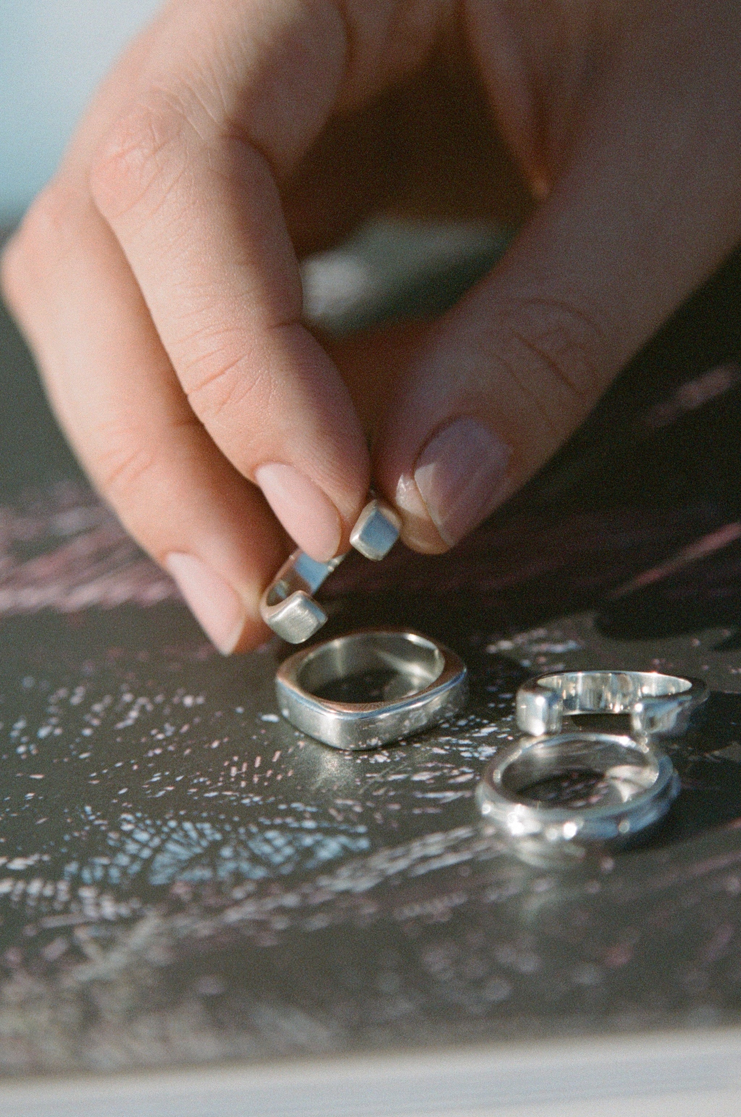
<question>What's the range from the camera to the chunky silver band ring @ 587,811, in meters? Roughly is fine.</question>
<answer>0.16 m</answer>
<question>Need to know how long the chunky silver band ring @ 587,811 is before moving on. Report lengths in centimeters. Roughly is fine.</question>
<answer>2 cm</answer>
